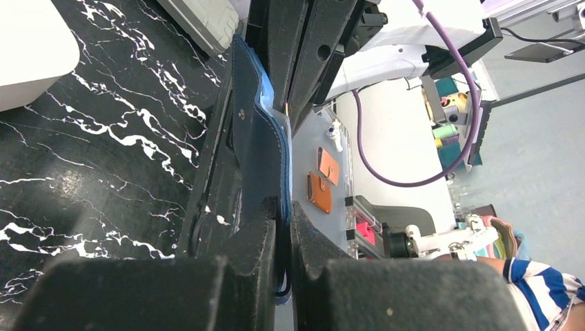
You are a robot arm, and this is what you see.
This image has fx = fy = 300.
1. the point at column 490, row 183 vs the point at column 54, row 214, which is further away
The point at column 490, row 183.
2. Give me the range from the camera to the point at column 110, row 104. (Unit: centimetres) A rough figure will do.
36 centimetres.
3. Figure out the depth difference between the point at column 515, row 196 and the closer point at column 533, row 280
(Unit: centimetres) A rough figure will do.
142 centimetres.
4. Work out how far the point at column 256, row 155 is from the point at column 533, row 280. (Unit: centimetres) A rough figure will do.
104 centimetres.
5. Distance of the point at column 41, row 261 from the lens, in centimetres? A rough figure will do.
26 centimetres.
6. Does the point at column 256, row 155 lie beyond 40 centimetres of the camera?
No.
7. Let me check the distance from the point at column 515, row 196 to the point at column 110, row 104. (Unit: centimetres) A rough figure will do.
276 centimetres.
